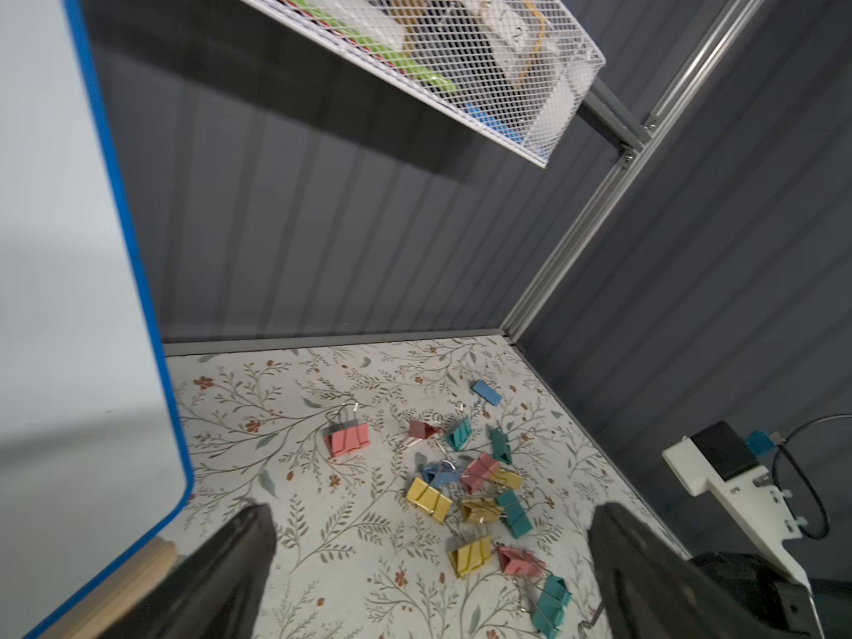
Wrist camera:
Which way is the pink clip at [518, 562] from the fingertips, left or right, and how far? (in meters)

0.104 m right

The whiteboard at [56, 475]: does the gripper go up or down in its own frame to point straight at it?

Down

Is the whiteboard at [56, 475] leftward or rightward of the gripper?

Left

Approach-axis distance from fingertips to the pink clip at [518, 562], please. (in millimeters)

Around 186 mm

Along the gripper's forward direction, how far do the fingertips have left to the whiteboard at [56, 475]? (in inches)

Around 2.4 in

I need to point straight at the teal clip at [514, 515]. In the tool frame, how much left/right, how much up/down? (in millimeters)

112 mm right and 333 mm down

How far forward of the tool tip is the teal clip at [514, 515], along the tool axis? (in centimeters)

Around 24.3 cm

